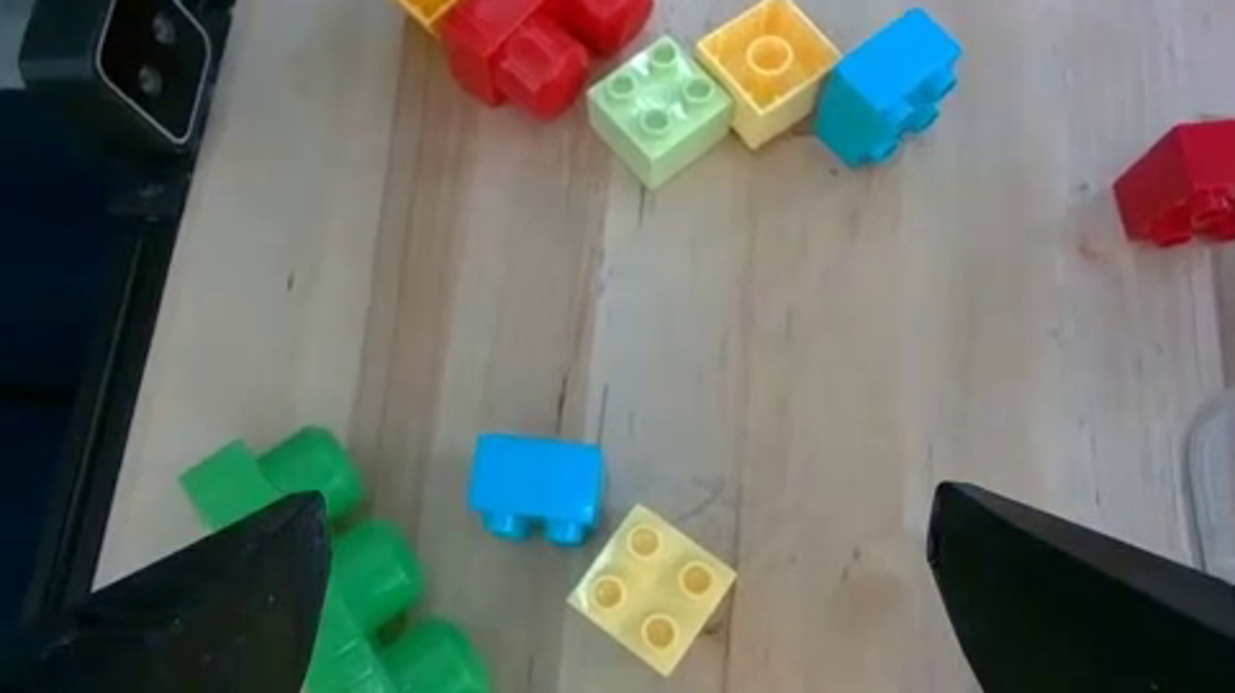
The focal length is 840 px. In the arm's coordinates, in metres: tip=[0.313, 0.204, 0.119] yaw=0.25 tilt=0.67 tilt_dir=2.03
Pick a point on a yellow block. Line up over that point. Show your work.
Yellow block: pixel (653, 589)
Going straight down, the gripper lands at: (682, 590)
Error right in the image ≈ -0.007 m
Error up in the image ≈ 0.001 m
Image right, in the arm's axes = (cos(yaw), sin(yaw)) = (cos(0.25), sin(0.25)) = (0.969, 0.247)
Image up, in the arm's axes = (-sin(yaw), cos(yaw)) = (-0.247, 0.969)
Move = error right × image right + error up × image up = -0.007 × (0.969, 0.247) + 0.001 × (-0.247, 0.969) = (-0.007, -0.001) m
Goal = tip + move = (0.313, 0.204) + (-0.007, -0.001) = (0.306, 0.203) m
Length of the move = √((-0.007)² + (-0.001)²) = 0.007 m
Lined up before the move (within 0.02 m)? 0.007 < 0.02, so yes
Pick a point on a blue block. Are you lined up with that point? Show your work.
Blue block: pixel (537, 476)
Going straight down, the gripper lands at: (682, 590)
Error right in the image ≈ -0.034 m
Error up in the image ≈ 0.027 m
Image right, in the arm's axes = (cos(yaw), sin(yaw)) = (cos(0.25), sin(0.25)) = (0.969, 0.247)
Image up, in the arm's axes = (-sin(yaw), cos(yaw)) = (-0.247, 0.969)
Move = error right × image right + error up × image up = -0.034 × (0.969, 0.247) + 0.027 × (-0.247, 0.969) = (-0.040, 0.018) m
Goal = tip + move = (0.313, 0.204) + (-0.040, 0.018) = (0.273, 0.222) m
Length of the move = √((-0.040)² + 0.018²) = 0.044 m
Lined up (within 0.02 m)? 0.044 ≥ 0.02, so no
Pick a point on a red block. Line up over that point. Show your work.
Red block: pixel (1223, 175)
Going straight down, the gripper lands at: (682, 590)
Error right in the image ≈ 0.143 m
Error up in the image ≈ 0.104 m
Image right, in the arm's axes = (cos(yaw), sin(yaw)) = (cos(0.25), sin(0.25)) = (0.969, 0.247)
Image up, in the arm's axes = (-sin(yaw), cos(yaw)) = (-0.247, 0.969)
Move = error right × image right + error up × image up = 0.143 × (0.969, 0.247) + 0.104 × (-0.247, 0.969) = (0.113, 0.136) m
Goal = tip + move = (0.313, 0.204) + (0.113, 0.136) = (0.426, 0.340) m
Length of the move = √(0.113² + 0.136²) = 0.177 m
Lined up before the move (within 0.02 m)? 0.177 ≥ 0.02, so no
